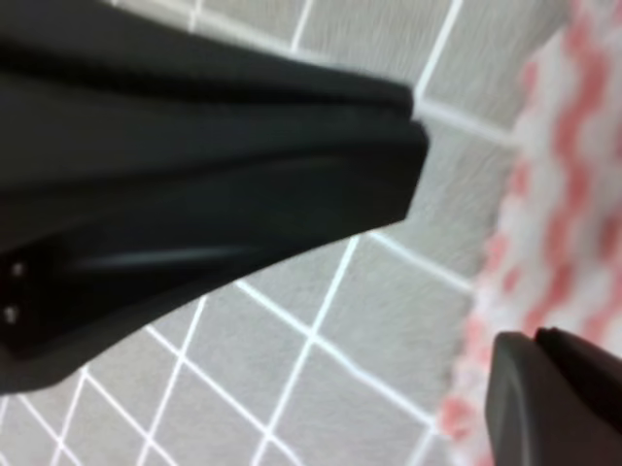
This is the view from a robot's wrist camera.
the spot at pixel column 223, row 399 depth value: 211 millimetres
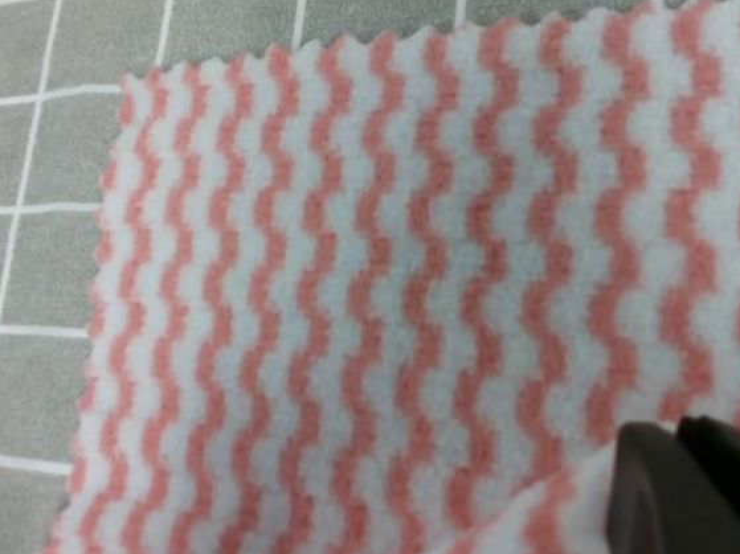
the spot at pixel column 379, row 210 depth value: 203 millimetres
